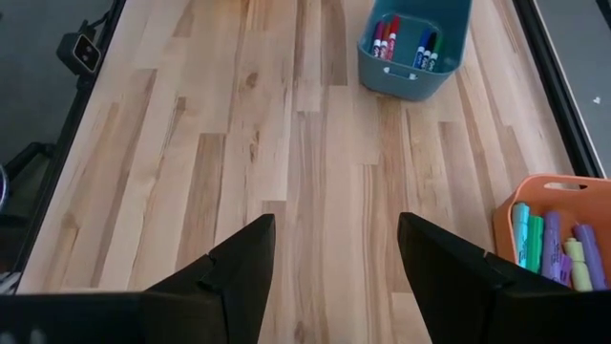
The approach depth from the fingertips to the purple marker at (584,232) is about 234 mm.
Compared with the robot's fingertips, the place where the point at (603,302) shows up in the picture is lower.
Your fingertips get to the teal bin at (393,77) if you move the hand 105 mm to the right, 27 mm up and 359 mm forward.
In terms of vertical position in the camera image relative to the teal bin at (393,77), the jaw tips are further down.
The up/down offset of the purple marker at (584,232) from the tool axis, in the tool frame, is 149 mm down.
